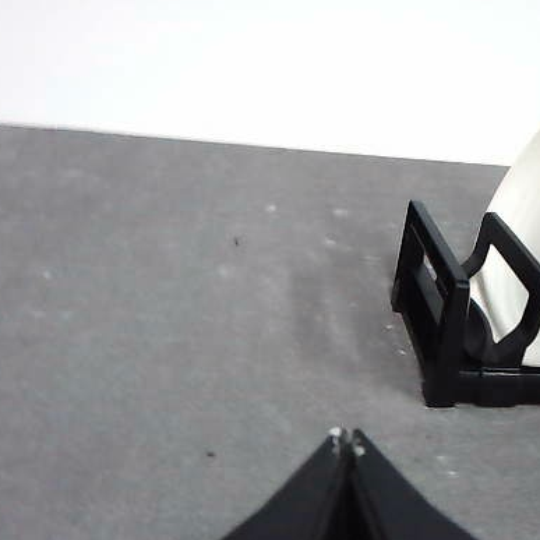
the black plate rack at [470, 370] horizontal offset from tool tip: right: 7.0 centimetres
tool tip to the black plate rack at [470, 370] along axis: 20.9 centimetres
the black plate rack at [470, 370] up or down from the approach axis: down
